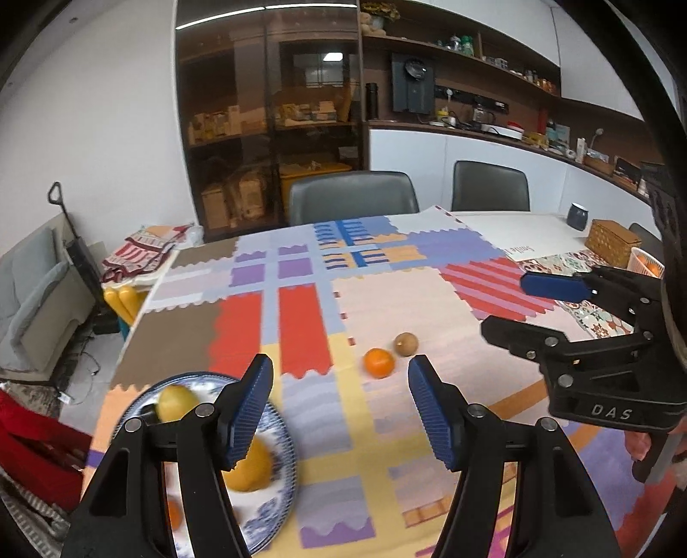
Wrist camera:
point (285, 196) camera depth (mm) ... 1201
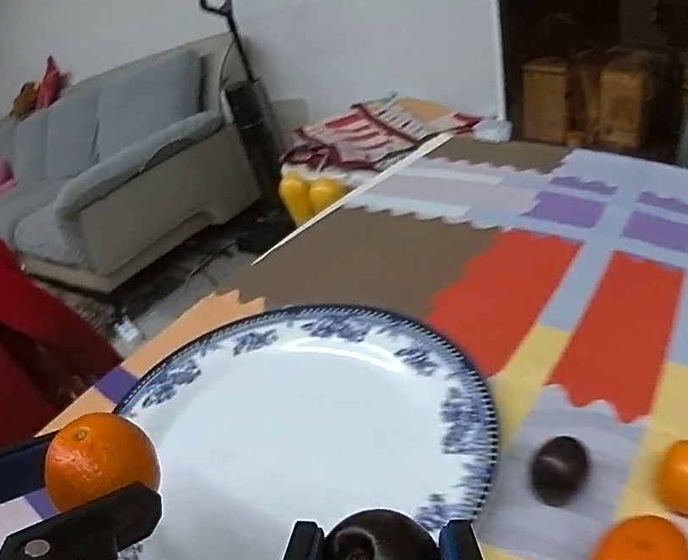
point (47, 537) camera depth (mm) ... 112
